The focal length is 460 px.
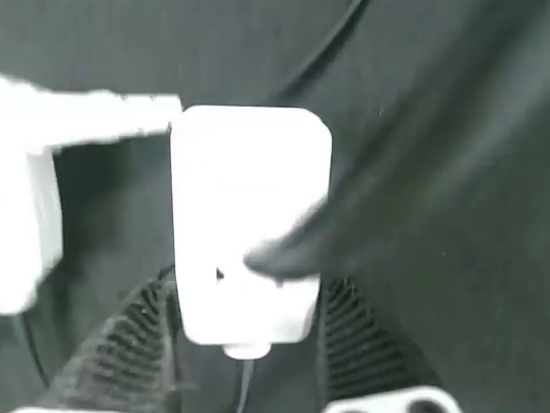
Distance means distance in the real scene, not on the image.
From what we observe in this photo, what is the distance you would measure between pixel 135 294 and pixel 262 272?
0.097 feet

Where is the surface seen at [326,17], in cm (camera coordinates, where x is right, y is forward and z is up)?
(1.6, 14.9, 6.0)

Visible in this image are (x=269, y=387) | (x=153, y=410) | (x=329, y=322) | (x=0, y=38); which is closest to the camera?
(x=153, y=410)

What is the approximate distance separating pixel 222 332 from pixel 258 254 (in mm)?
21

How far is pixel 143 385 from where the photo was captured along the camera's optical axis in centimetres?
8.3

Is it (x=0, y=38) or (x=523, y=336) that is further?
(x=523, y=336)

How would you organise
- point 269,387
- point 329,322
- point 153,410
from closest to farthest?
1. point 153,410
2. point 329,322
3. point 269,387

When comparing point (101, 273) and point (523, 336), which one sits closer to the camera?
point (101, 273)

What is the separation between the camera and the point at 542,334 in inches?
6.87

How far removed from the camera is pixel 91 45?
0.139m

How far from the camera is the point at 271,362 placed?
158 mm

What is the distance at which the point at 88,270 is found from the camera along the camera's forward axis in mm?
145

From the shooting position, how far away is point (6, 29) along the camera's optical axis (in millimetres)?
134

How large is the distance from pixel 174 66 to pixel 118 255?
0.061m

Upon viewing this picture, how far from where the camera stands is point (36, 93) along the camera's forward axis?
11.9 cm

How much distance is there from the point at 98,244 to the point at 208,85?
0.060 m

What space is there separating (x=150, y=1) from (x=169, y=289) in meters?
0.087

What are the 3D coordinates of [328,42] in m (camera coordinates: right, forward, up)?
(0.017, 0.149, 0.053)

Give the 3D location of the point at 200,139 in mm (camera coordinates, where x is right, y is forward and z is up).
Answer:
(-15, 96, 14)

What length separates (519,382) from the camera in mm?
175

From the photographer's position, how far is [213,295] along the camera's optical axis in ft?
0.352

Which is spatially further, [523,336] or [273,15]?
[523,336]

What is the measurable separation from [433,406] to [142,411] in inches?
1.91
